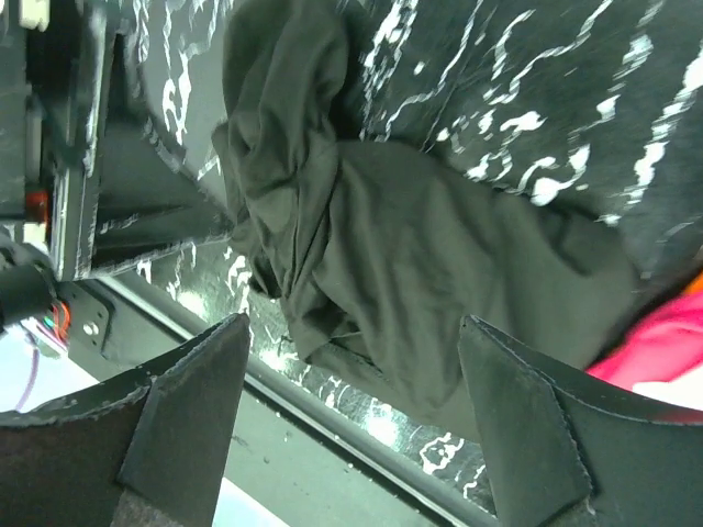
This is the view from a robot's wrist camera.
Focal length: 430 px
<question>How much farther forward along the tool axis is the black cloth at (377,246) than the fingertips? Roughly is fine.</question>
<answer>10 centimeters in the pointing direction.</answer>
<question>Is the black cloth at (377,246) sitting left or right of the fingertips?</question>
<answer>Pretty sure it's right.</answer>
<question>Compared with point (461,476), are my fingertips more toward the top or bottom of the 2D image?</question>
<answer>The fingertips are nearer the top of the 2D image than point (461,476).</answer>
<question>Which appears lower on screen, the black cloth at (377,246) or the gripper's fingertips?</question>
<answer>In the picture, the gripper's fingertips appear lower than the black cloth at (377,246).</answer>
